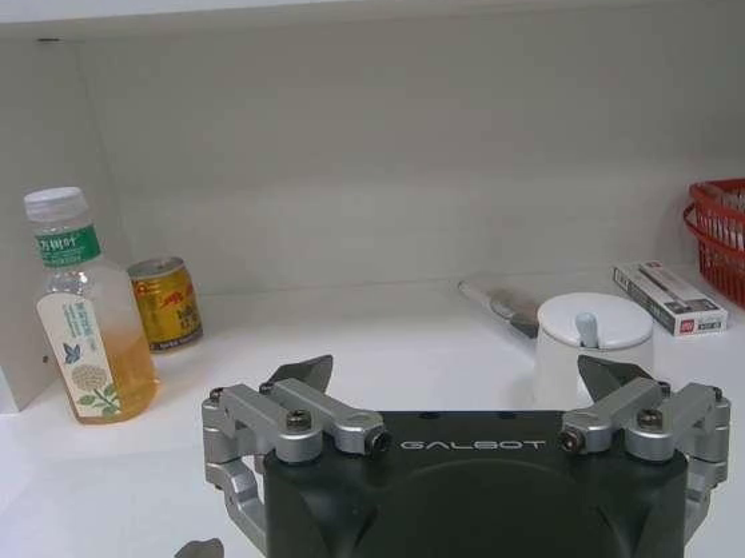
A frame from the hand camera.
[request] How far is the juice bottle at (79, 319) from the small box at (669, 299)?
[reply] around 566 millimetres
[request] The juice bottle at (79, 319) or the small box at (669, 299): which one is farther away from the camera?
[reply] the small box
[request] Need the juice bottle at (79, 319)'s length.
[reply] around 206 millimetres
